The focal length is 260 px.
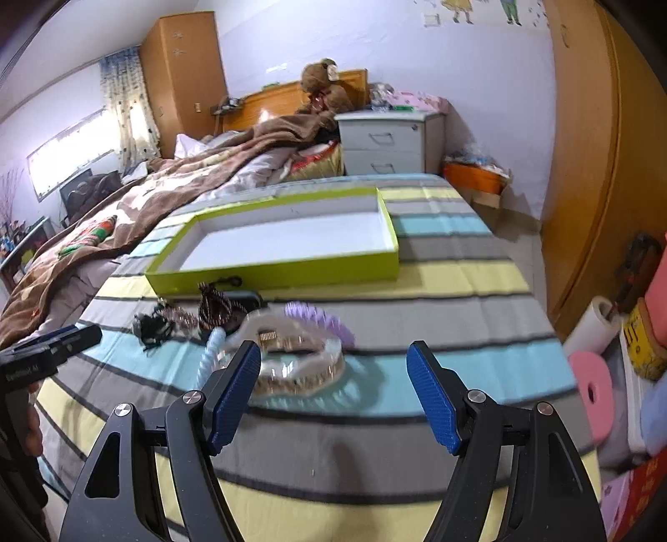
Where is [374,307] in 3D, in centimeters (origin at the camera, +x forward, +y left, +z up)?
(20.8, -3.6, -2.2)

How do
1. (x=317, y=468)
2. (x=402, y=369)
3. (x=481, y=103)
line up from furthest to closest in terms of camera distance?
(x=481, y=103)
(x=402, y=369)
(x=317, y=468)

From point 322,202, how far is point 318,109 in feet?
3.544

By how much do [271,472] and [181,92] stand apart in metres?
2.490

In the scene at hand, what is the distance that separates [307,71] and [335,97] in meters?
0.249

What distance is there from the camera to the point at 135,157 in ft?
6.092

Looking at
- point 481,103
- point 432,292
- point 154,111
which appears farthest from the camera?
point 154,111

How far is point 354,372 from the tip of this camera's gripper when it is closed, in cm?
4.7

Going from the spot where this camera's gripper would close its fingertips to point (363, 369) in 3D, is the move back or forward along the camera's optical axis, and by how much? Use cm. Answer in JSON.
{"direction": "forward", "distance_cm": 3.7}

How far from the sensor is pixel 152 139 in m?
1.887

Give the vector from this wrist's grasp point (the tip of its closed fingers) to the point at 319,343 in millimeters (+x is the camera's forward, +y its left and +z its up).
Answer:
(25, 8, -2)

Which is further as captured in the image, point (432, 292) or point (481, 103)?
point (481, 103)

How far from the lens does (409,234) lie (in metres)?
0.285

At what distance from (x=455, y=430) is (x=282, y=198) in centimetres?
33.3

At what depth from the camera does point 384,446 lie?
123 mm

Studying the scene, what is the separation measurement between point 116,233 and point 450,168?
4.553ft

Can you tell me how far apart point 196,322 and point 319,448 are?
0.161 meters

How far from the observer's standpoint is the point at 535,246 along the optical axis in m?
0.998

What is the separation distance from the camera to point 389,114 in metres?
0.869

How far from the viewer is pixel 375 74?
1.102m

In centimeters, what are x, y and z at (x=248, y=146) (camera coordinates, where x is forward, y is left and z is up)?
(104.5, 38.9, 63.0)

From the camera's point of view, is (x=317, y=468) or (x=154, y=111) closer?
(x=317, y=468)

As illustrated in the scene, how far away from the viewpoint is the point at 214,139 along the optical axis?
1.723 meters

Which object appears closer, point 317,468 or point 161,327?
point 317,468

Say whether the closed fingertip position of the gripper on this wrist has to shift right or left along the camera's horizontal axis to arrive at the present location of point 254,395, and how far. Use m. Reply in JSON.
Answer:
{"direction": "left", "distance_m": 0.054}

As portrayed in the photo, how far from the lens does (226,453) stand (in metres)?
0.125

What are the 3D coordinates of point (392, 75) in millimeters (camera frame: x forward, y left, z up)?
(1061, -336, 1139)
